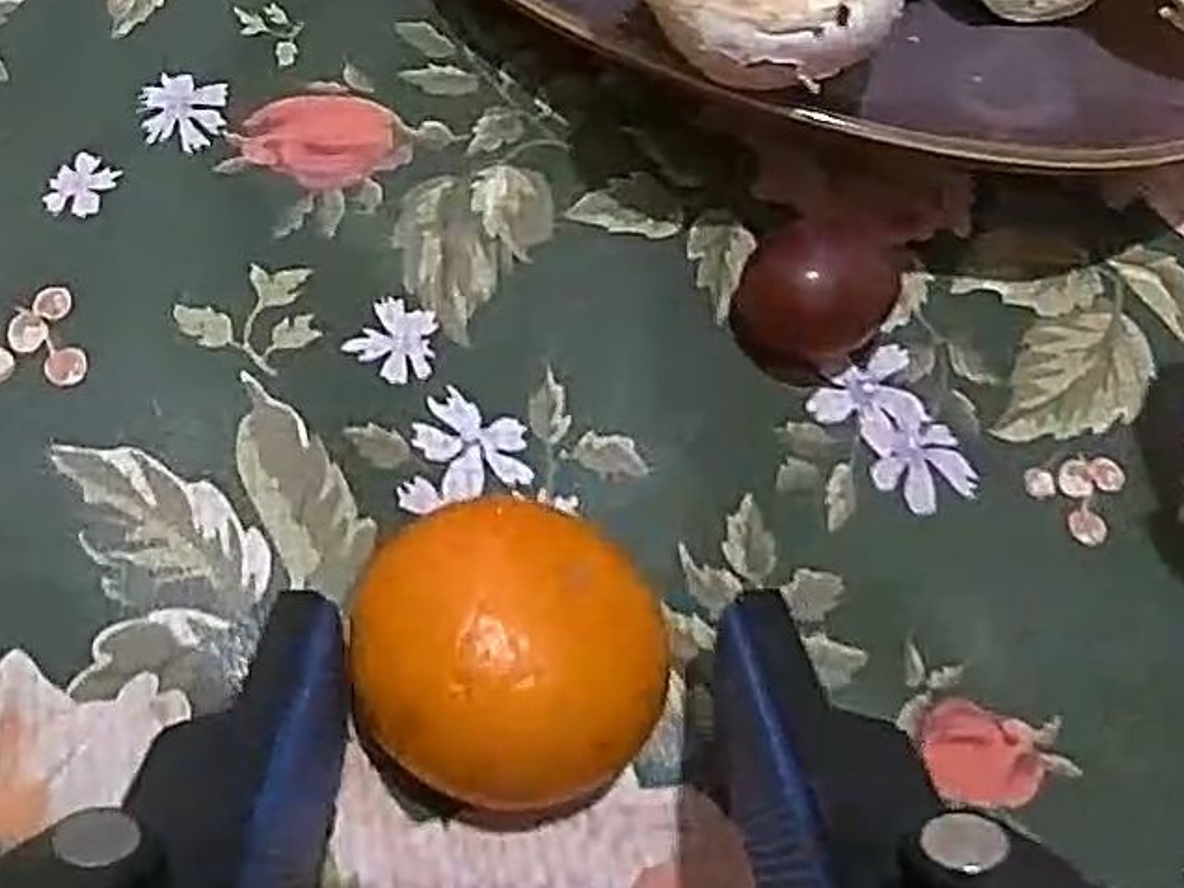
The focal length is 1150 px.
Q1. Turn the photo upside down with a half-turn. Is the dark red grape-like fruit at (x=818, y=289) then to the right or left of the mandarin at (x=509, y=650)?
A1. Left.

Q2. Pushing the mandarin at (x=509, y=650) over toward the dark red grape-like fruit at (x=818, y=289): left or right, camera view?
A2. Right.

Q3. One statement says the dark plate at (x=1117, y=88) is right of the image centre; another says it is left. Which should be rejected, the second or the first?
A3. The second.

